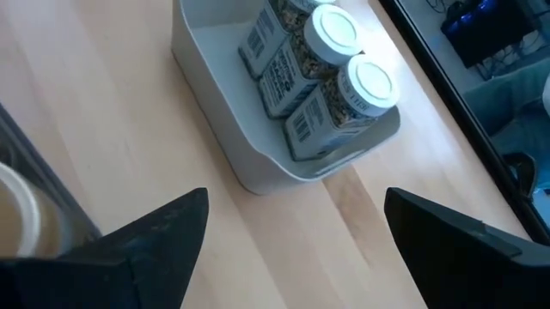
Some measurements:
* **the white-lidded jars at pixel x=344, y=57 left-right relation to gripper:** right
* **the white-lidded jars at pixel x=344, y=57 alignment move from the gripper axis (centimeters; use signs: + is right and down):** [4, -5]
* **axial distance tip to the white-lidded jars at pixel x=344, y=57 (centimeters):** 11
